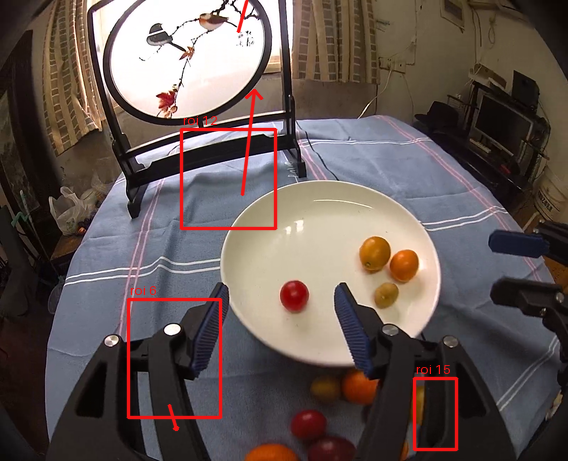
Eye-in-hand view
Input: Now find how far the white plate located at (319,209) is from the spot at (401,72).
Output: 1222 millimetres.
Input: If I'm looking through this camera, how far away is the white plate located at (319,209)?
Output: 313 millimetres.
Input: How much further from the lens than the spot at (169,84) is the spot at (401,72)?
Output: 581 millimetres.
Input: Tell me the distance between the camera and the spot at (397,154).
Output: 453 millimetres.
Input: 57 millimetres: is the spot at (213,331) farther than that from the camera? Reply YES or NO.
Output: YES.
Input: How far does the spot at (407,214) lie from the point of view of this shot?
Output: 266 millimetres.
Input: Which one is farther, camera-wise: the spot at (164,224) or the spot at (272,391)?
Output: The spot at (164,224).
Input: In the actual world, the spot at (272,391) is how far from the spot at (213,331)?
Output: 127 millimetres.
